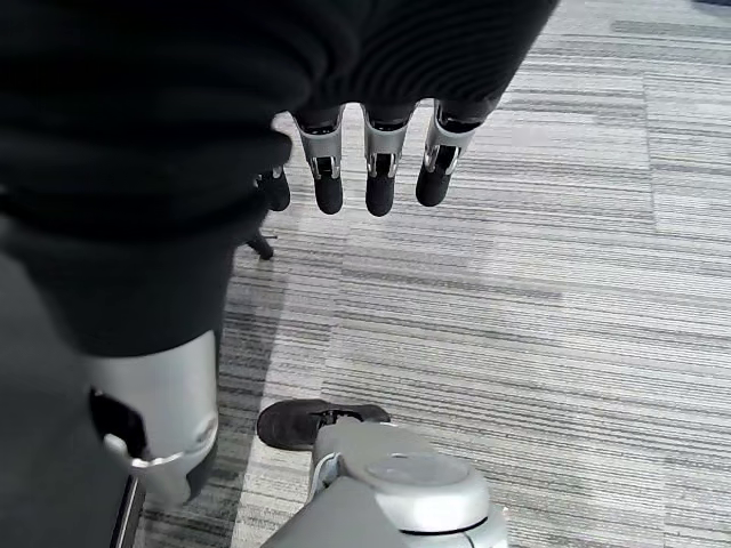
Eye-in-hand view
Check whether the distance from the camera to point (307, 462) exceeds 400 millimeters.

Yes

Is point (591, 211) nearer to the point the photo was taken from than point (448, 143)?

No

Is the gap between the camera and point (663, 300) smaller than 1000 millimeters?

Yes

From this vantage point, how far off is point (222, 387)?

556 millimeters from the camera.

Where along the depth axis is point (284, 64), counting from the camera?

About 55 millimeters.

